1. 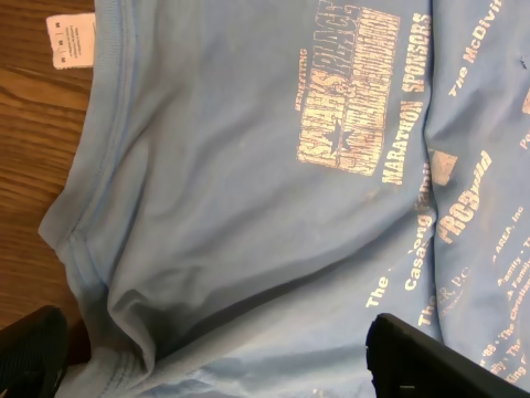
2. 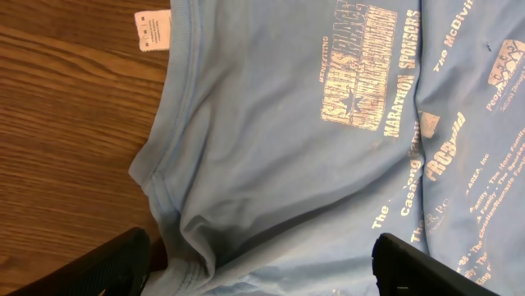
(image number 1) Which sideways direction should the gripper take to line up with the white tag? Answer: left
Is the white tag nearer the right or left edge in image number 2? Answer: left
